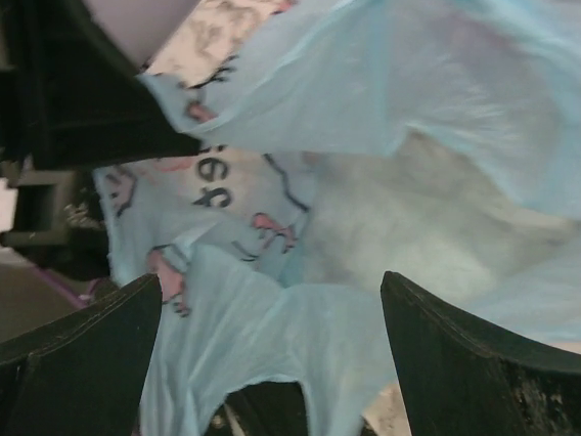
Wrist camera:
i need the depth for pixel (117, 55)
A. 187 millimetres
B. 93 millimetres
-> A
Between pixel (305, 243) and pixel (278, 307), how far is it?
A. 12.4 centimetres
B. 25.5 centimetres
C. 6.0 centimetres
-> A
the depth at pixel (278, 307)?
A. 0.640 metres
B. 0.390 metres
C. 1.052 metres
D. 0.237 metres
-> D
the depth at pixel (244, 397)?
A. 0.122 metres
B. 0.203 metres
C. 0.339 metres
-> C
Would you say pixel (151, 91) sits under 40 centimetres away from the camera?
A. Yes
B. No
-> A
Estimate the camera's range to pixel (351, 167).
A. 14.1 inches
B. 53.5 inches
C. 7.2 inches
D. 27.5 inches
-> A
